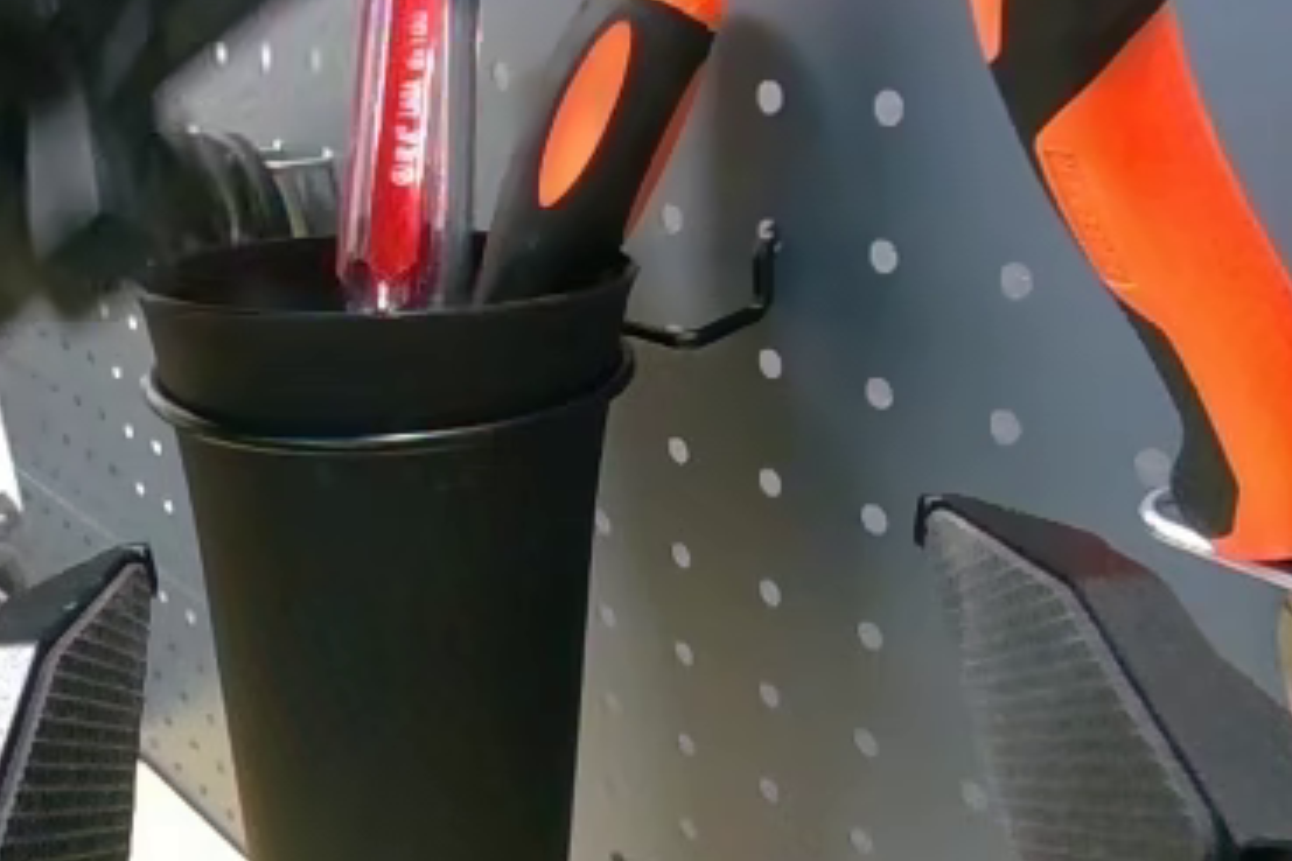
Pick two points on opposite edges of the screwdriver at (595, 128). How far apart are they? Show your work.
Actual size ~ 2.2 cm
Edges: (540, 105), (666, 157)
Apparent size = sqrt((666 - 540)**2 + (157 - 105)**2) = 136 px
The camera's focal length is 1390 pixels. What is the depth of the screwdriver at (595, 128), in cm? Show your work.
Depth = focal length * actual size / apparent size = 1390 * 2.2 / 136 = 22.5 cm
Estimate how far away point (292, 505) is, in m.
0.215
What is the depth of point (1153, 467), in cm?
19.1
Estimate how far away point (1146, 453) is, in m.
0.192
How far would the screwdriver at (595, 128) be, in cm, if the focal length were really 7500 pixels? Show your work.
Depth = focal length * actual size / apparent size = 7500 * 2.2 / 136 = 121.3 cm
